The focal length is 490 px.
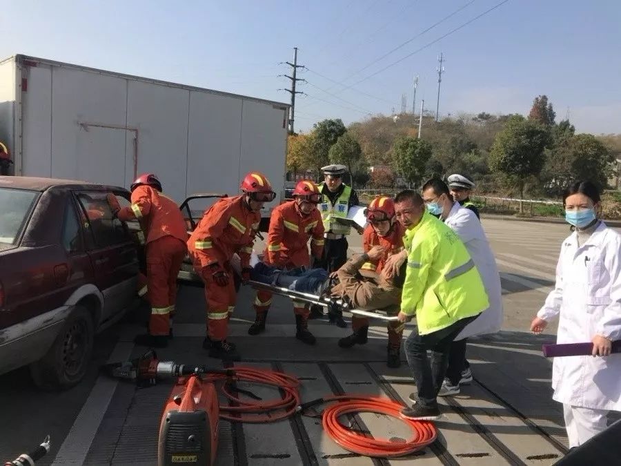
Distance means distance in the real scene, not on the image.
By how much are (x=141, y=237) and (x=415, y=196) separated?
2.97 metres

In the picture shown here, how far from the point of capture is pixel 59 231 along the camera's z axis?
150 inches

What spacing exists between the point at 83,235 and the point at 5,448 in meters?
1.71

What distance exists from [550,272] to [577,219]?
9.31 metres

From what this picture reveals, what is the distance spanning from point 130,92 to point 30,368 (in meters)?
5.40

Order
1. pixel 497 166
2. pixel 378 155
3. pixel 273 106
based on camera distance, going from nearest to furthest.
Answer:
1. pixel 273 106
2. pixel 497 166
3. pixel 378 155

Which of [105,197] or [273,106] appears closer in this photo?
[105,197]

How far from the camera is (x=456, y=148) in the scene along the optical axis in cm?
4412

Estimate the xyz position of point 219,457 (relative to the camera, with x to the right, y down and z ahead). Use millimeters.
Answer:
(-576, 1424, 3133)

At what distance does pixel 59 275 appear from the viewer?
3.65 meters

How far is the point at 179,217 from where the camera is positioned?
513 centimetres

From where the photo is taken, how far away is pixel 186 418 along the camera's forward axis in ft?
9.23

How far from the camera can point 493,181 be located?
139 feet

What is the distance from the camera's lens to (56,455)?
10.0 feet

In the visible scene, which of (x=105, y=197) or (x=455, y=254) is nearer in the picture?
(x=455, y=254)

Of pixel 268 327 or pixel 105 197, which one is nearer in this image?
pixel 105 197

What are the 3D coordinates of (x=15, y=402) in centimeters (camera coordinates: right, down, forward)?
(-220, 127, 368)

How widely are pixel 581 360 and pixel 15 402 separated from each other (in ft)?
12.8

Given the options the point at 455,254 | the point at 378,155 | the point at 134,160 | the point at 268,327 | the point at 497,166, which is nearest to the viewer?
the point at 455,254

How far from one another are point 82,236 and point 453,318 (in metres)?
3.07

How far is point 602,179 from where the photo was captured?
109 ft

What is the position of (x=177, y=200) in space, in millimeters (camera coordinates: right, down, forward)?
(-2358, -576, 8758)

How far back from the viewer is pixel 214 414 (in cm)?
308
